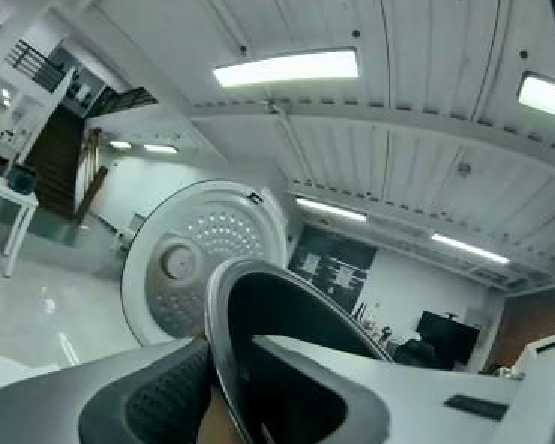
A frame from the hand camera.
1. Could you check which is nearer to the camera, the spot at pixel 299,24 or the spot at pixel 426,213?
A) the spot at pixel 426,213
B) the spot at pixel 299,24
B
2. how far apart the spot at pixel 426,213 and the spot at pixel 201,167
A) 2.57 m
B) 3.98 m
B
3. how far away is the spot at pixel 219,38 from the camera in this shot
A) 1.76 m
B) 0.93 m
A
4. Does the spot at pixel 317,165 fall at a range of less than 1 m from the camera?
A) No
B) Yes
A
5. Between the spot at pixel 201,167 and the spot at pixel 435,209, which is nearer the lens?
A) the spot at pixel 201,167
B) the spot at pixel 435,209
B
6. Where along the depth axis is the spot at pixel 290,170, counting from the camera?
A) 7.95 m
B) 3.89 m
B
